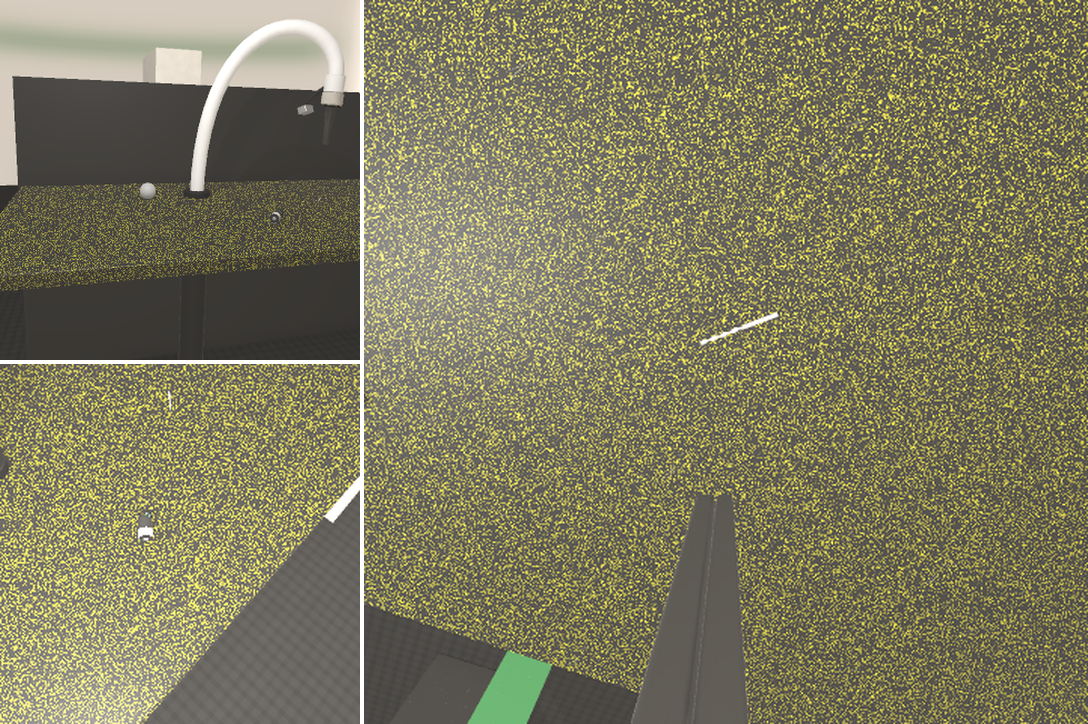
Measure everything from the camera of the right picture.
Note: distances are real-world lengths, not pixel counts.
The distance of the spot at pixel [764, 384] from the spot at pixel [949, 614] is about 30.1cm.
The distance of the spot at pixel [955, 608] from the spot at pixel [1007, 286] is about 30.6cm.
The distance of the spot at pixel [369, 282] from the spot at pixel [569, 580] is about 29.5cm.
